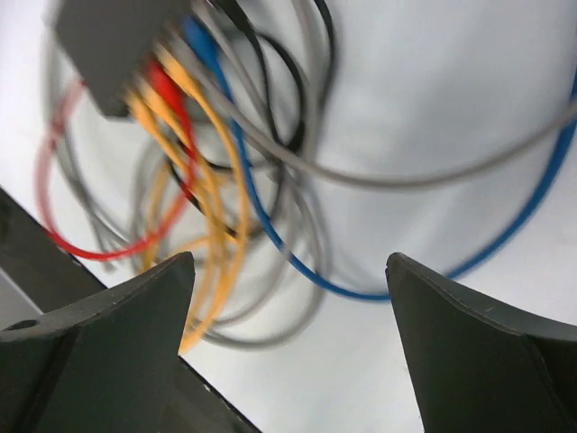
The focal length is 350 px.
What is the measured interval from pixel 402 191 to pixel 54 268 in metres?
0.434

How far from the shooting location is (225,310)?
325mm

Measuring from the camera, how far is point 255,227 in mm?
281

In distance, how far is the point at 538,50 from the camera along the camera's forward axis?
178 millimetres

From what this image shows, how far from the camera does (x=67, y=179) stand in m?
0.377

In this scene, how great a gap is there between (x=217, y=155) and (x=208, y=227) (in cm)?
5.9

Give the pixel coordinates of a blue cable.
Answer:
(257,202)

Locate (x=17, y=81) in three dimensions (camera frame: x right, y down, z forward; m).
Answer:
(-0.303, -0.151, 0.384)

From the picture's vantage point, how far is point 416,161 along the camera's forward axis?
0.218 m

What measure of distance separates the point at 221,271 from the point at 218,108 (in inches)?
5.07

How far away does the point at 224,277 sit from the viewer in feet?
0.971

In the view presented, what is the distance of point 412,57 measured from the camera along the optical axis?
0.676 feet

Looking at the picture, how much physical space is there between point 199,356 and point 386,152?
0.273 meters

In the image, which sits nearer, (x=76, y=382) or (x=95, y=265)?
(x=76, y=382)

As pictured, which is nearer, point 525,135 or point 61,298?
point 525,135

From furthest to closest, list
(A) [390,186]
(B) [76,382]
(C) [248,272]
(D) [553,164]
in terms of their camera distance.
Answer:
(C) [248,272], (A) [390,186], (D) [553,164], (B) [76,382]

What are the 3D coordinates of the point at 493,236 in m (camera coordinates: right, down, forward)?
(0.119, 0.011, 0.208)

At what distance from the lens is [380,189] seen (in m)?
0.233
